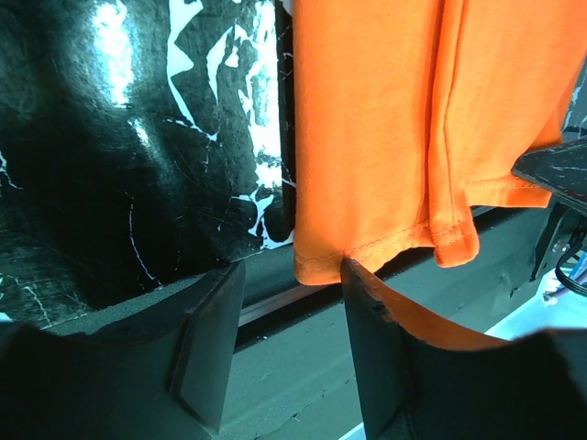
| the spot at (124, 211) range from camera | 9.8 cm |
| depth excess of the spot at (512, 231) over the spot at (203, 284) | 14.5 cm |
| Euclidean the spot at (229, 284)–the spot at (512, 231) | 22.4 cm |
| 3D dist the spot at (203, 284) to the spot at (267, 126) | 5.3 cm |
